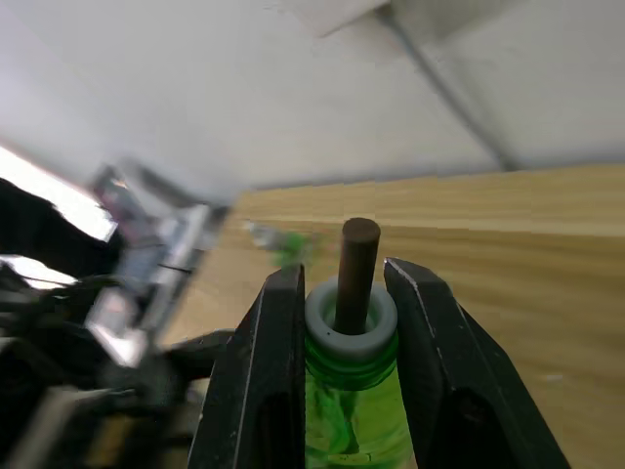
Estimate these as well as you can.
<question>camera to the dark wick stem seen at <354, 272> longer than camera to the spot at pixel <320, 118>?
(A) Yes (B) No</question>
<answer>B</answer>
<question>camera to the spot at pixel <501, 68> longer than camera to the spot at pixel <356, 400>?
(A) No (B) Yes</question>
<answer>B</answer>
<question>Find the depth of the spot at pixel <352, 412>.
(A) 0.09 meters (B) 0.41 meters (C) 0.19 meters (D) 0.89 meters</question>
<answer>A</answer>
<question>Distance of the spot at pixel <375, 411> from the lens?
(A) 0.09 meters (B) 0.04 meters</question>
<answer>A</answer>
<question>From this vantage point, how far off is the spot at pixel <290, 316>?
(A) 0.08 meters (B) 0.04 meters</question>
<answer>A</answer>
